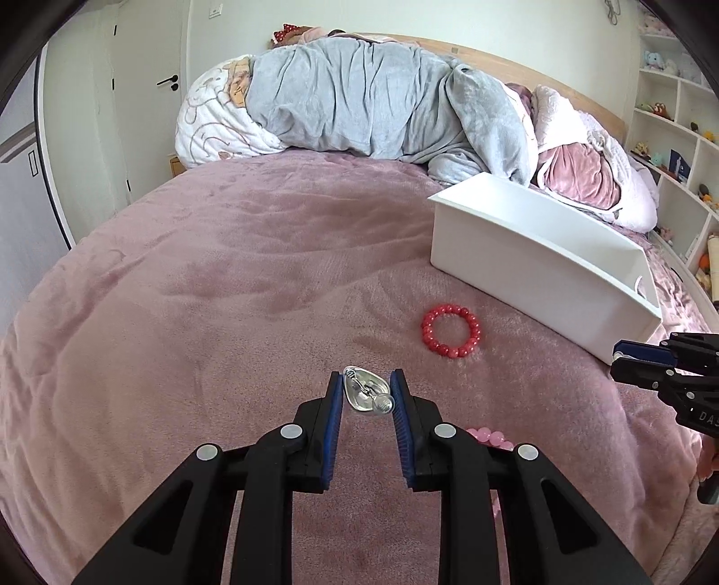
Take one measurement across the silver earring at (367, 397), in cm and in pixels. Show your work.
Real span: about 1.8 cm
Edges: (366, 412), (370, 371)
Apparent span = sqrt((370 - 366)^2 + (412 - 371)^2) = 41 px
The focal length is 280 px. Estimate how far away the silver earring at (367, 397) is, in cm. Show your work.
Distance = focal length * real span / apparent span = 280 * 1.8 / 41 = 12.3 cm
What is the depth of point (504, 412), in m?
0.201
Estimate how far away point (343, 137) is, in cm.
67.1
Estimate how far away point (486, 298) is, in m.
0.309
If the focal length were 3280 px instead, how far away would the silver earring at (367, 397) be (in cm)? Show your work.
Distance = focal length * real span / apparent span = 3280 * 1.8 / 41 = 144.0 cm
